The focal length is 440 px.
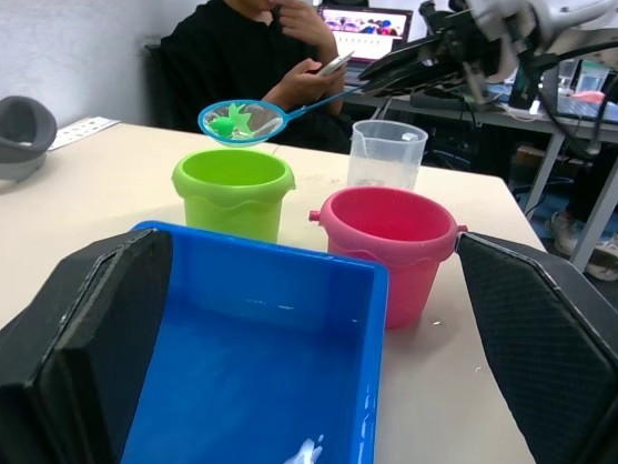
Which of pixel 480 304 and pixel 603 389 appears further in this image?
pixel 480 304

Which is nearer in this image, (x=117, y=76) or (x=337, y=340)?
(x=337, y=340)

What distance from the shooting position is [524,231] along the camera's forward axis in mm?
482

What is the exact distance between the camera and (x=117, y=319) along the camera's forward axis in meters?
0.064

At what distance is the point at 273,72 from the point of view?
99.3 cm

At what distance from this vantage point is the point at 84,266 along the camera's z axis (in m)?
0.067

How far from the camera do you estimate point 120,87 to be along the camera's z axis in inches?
34.21

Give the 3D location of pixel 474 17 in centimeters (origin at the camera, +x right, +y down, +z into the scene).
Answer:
(12.3, -16.0, 31.8)

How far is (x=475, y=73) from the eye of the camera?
13.44 inches

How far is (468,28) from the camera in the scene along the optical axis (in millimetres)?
322

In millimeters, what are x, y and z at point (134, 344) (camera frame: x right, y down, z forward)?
(-29, 19, 72)

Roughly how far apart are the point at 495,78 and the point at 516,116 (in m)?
0.925

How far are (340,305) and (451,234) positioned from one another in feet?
0.315

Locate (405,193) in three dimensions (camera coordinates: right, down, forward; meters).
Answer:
(0.078, -0.031, 0.354)

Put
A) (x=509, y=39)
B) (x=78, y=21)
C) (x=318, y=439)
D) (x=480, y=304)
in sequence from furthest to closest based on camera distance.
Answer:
(x=78, y=21), (x=509, y=39), (x=318, y=439), (x=480, y=304)

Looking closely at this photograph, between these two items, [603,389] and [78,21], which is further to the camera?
[78,21]

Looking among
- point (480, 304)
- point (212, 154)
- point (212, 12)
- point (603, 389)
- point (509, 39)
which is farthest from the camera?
point (212, 12)

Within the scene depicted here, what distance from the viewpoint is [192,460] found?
0.226m

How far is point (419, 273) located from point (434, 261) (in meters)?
0.014

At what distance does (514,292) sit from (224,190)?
12.04 inches

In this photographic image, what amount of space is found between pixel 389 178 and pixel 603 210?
3.728ft

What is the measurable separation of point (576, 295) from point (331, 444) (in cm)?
20.6

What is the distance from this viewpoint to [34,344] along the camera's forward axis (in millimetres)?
54
